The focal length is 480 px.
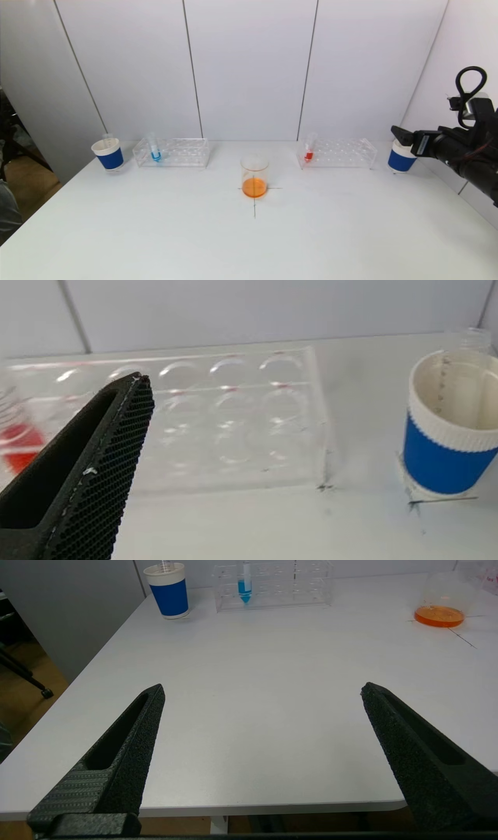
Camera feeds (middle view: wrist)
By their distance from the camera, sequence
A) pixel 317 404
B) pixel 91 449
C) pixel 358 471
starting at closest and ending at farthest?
pixel 91 449 → pixel 317 404 → pixel 358 471

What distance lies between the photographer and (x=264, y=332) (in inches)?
18.60

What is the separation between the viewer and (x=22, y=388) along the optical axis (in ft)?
1.122

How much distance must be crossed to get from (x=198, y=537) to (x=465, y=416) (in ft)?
0.672

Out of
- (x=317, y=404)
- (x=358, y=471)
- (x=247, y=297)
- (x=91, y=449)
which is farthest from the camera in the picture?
(x=247, y=297)

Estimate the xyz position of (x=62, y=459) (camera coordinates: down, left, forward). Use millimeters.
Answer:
(8, 36, 98)

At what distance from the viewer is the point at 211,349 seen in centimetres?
47.5

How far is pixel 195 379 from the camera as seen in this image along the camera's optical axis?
0.376 m

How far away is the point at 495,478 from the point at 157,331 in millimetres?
326

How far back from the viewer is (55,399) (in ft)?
1.229

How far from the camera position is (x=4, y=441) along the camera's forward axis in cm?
32.0

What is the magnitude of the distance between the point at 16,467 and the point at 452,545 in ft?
1.012

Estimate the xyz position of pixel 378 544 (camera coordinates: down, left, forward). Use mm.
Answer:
(86, -90, 326)

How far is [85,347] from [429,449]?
33.8 cm

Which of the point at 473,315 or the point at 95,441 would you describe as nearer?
the point at 95,441

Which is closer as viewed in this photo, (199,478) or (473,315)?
(199,478)

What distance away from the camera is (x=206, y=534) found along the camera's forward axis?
0.341 metres

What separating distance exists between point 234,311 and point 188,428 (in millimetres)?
143

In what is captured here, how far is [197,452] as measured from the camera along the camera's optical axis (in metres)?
0.362

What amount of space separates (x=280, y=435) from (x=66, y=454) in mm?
264

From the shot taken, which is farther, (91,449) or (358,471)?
(358,471)

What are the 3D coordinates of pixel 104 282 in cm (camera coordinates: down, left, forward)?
(-12.0, 12.4, 42.3)

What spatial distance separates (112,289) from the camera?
42.8 centimetres
